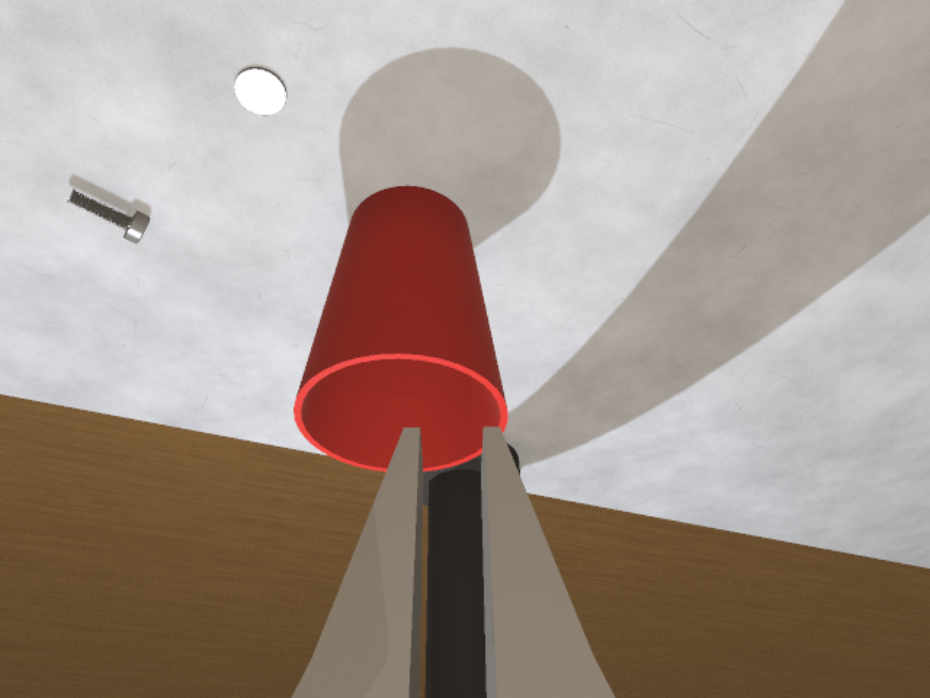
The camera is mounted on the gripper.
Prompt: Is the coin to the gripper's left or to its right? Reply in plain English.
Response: Aligning the TCP with the coin requires a shift to the left.

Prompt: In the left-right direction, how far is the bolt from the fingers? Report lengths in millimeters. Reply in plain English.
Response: The arm's lateral step to align the jaws with the bolt is 163 mm left.

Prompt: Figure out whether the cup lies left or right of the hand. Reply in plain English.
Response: The cup lies to the gripper's left.

